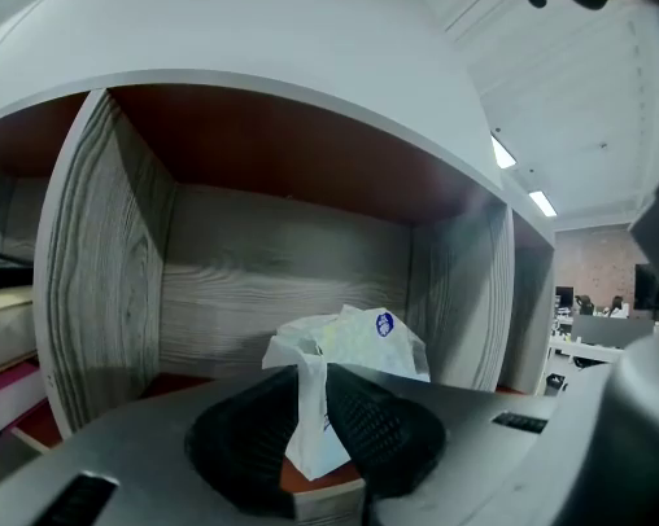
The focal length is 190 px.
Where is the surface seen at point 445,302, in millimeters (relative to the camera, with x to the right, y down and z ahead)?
(131, 44, 202)

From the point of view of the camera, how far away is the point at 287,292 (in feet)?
0.659

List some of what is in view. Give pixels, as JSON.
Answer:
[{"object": "pack", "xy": [357, 334]}]

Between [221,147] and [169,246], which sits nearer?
[221,147]

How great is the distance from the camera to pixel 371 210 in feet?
0.720

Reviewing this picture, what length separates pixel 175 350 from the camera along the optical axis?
156 millimetres

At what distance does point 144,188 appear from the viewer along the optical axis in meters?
0.104

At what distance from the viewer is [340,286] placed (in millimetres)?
223

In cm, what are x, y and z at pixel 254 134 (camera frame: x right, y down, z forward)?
(-4.3, -7.7, 9.9)

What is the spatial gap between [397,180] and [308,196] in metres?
0.091

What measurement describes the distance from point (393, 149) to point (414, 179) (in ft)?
0.135

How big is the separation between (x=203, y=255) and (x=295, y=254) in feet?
0.310

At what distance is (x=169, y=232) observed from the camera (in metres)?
0.156

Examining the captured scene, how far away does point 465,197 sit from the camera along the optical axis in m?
0.152

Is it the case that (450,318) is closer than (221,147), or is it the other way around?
(221,147)

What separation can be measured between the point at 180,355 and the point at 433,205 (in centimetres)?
29.9

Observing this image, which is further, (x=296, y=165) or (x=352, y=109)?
(x=296, y=165)

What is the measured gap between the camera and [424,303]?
23.0 centimetres
